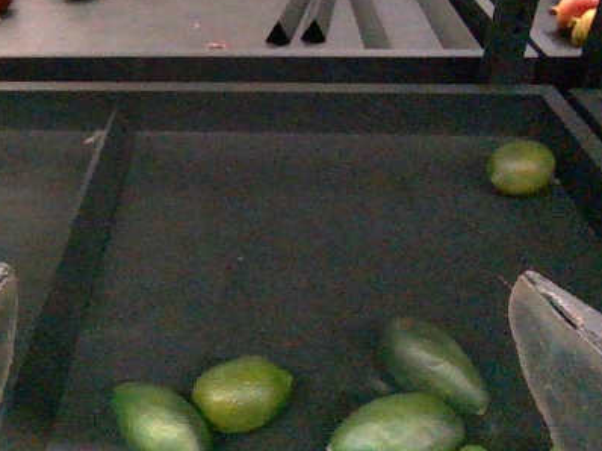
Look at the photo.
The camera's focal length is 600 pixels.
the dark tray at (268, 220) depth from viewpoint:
73.7 cm.
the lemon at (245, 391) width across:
7.0 cm.
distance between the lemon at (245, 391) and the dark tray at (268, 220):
27.4 cm.
